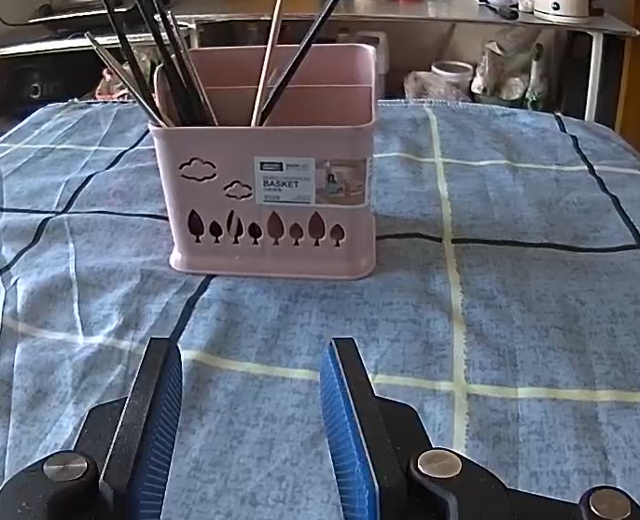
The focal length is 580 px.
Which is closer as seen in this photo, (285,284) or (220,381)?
(220,381)

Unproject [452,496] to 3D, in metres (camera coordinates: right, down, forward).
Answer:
(0.020, 0.034, 0.078)

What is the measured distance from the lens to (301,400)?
300 millimetres

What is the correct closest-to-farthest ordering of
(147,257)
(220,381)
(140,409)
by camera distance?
(140,409) < (220,381) < (147,257)

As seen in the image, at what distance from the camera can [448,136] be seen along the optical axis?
605mm

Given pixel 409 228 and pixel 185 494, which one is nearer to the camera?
pixel 185 494

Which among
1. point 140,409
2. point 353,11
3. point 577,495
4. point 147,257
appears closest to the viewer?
point 140,409

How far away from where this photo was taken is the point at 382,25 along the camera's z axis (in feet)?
5.338

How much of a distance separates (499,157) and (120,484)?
548 mm

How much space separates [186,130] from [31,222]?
0.675 ft

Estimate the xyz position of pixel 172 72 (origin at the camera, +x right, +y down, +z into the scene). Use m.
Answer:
(-0.100, -0.128, 0.370)

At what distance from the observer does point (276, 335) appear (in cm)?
34.4

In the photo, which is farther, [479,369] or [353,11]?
[353,11]

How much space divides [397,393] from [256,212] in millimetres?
156

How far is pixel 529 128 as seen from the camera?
2.039 feet

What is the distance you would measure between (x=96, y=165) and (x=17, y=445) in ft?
1.227

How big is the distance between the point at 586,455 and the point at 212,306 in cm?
24.3

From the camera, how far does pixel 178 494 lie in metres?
0.249

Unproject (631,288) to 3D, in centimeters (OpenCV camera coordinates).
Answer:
(22.0, 2.4, 36.2)

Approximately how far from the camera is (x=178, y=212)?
15.27 inches

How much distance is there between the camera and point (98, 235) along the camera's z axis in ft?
1.452

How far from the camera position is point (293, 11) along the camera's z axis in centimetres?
130.5

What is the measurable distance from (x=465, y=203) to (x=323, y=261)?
0.152 m
